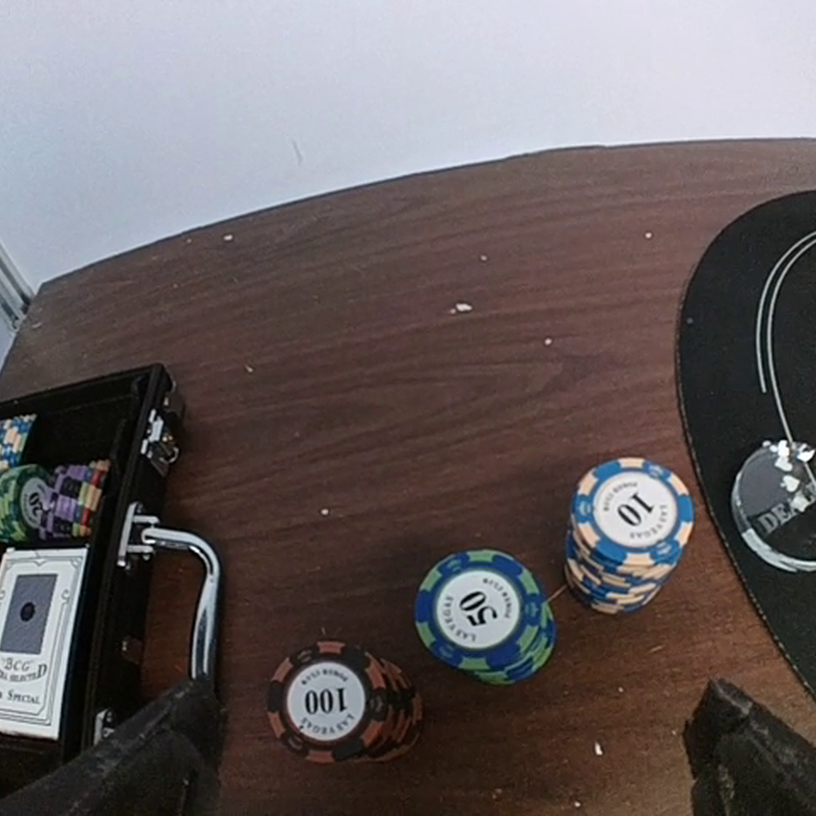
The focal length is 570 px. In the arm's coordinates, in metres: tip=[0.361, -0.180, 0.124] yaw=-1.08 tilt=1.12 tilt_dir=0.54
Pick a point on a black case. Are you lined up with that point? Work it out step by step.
Black case: pixel (136, 424)
Spot straight below the gripper: (484, 772)
Offset right in the picture ≈ -0.165 m
Offset up in the picture ≈ 0.144 m
Picture right, in the arm's axes = (cos(yaw), sin(yaw)) = (cos(-1.08), sin(-1.08)) = (0.471, -0.882)
Picture up, in the arm's axes = (-sin(yaw), cos(yaw)) = (0.882, 0.471)
Move = offset right × picture right + offset up × picture up = -0.165 × (0.471, -0.882) + 0.144 × (0.882, 0.471) = (0.049, 0.213) m
New position = tip + move = (0.361, -0.180) + (0.049, 0.213) = (0.410, 0.033) m
Distance to move = √(0.049² + 0.213²) = 0.219 m
Lined up (within 0.02 m)? 0.219 ≥ 0.02, so no
